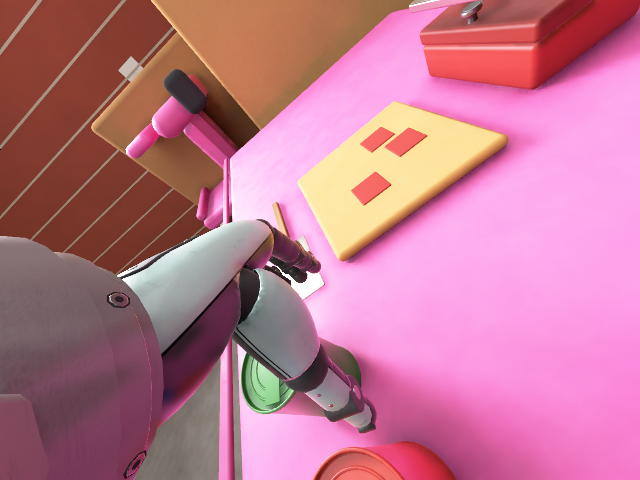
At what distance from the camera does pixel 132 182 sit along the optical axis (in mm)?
1954

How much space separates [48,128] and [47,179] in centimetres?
40.5

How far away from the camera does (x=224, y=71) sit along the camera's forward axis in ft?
3.092

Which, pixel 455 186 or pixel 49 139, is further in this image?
pixel 49 139

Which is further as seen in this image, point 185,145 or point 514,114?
point 185,145

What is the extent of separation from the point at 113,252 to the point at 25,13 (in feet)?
5.678

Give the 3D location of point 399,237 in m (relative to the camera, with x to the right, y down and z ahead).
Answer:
(0.104, -0.003, 0.305)

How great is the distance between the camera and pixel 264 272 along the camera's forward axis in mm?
93

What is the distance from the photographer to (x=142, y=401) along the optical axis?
43 millimetres

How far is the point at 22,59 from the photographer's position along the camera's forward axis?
1.388m

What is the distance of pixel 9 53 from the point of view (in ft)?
4.464

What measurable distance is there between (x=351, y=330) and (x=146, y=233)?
2.626 meters

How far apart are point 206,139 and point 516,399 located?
128.0 cm

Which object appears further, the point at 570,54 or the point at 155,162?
the point at 155,162

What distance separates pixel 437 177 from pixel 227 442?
16.32 inches

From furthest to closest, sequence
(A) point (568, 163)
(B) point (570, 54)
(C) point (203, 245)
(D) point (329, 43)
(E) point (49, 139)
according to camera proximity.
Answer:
(E) point (49, 139), (D) point (329, 43), (B) point (570, 54), (A) point (568, 163), (C) point (203, 245)

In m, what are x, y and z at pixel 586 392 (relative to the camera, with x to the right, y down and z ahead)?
(0.179, 0.103, 0.157)

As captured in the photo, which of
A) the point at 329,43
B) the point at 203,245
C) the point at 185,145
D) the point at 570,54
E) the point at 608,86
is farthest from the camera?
the point at 185,145

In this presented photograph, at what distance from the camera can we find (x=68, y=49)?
1.418 metres

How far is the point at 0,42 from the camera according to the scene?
1.328 metres

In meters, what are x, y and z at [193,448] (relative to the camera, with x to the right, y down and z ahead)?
(-0.672, 1.107, 1.239)

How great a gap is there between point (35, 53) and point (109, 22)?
47.2 cm

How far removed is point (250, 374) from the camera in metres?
0.197
